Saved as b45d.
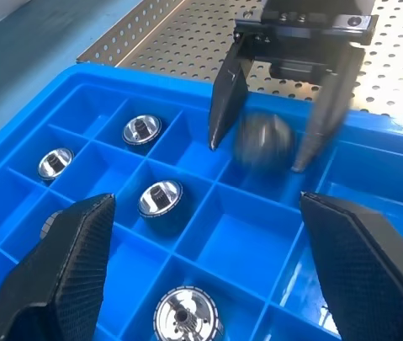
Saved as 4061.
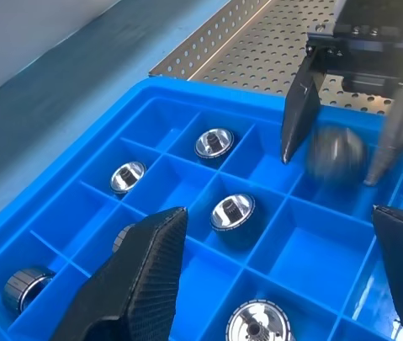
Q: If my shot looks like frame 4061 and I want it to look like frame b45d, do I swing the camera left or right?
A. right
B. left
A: A
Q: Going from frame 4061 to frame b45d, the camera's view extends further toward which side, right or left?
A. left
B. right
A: B
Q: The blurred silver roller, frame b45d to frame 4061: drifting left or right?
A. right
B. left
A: A
